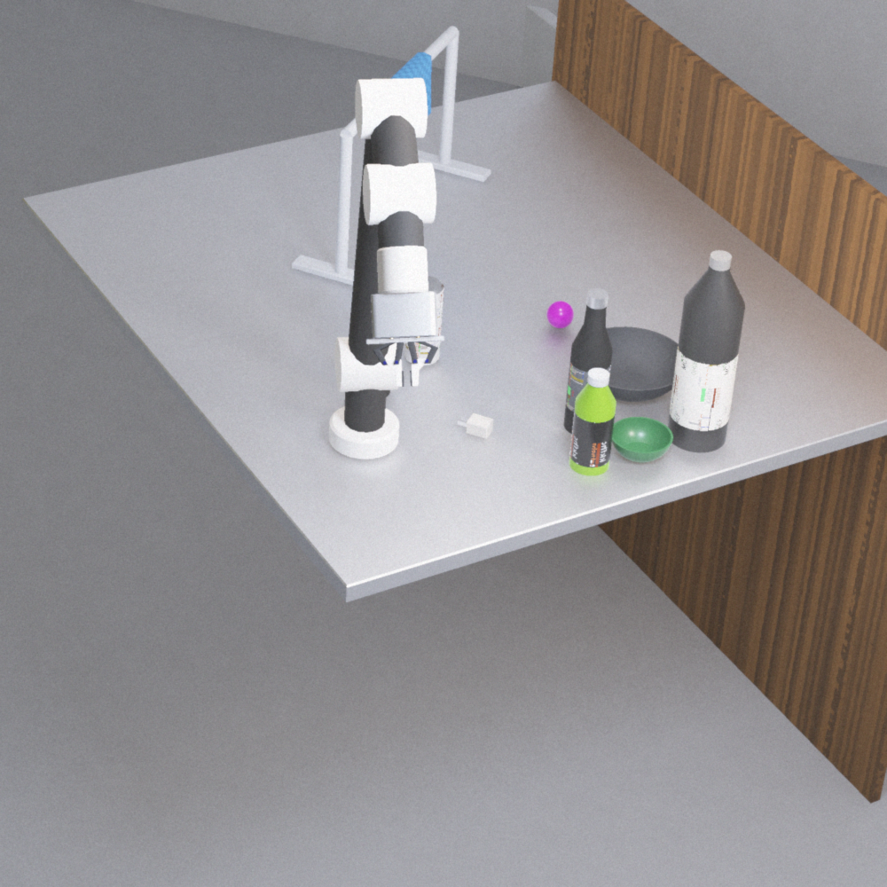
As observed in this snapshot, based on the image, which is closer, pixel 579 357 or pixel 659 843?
pixel 579 357

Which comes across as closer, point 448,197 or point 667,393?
point 667,393

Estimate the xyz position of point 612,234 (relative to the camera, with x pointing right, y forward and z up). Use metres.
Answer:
(0.280, 4.347, 0.346)

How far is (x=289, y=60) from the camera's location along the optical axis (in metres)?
6.574

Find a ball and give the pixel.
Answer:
[560,314]

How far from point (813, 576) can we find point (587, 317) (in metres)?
0.894

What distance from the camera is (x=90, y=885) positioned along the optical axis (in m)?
4.204

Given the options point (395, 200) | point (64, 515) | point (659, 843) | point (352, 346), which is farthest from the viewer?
point (64, 515)

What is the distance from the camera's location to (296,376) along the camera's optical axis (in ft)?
12.964

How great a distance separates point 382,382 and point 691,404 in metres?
0.454

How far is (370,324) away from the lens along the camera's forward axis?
143.66 inches

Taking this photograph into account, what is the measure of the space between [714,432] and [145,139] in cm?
270.7

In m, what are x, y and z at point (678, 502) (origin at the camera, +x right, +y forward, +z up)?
(0.427, 4.777, -0.107)

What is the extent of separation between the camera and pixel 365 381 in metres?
3.720

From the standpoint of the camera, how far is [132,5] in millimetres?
6775

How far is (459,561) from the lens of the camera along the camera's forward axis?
3634 millimetres

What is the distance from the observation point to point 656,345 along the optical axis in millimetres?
4014

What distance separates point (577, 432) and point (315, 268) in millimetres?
642

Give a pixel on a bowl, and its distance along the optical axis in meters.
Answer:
[640,364], 4.016 meters
